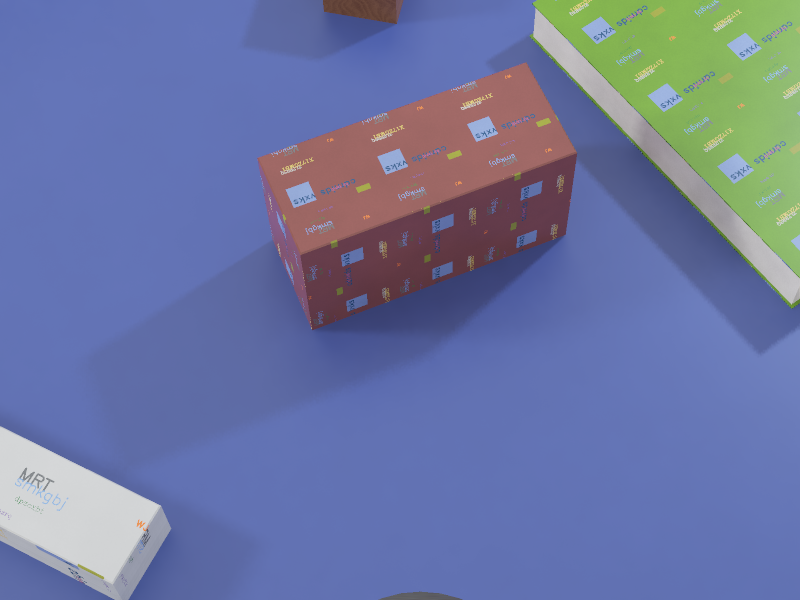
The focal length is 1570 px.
- the spot at x=533, y=151 to the box seen at x=419, y=194 dist (inches): 2.7
- the spot at x=262, y=15 camera depth (inches): 40.4
- the box seen at x=419, y=194 depth (from camera) (inches): 33.6
- the spot at x=631, y=89 distance from viewpoint (inches): 37.5
- d_depth(the spot at x=687, y=45, the spot at x=96, y=489) (inches): 5.2
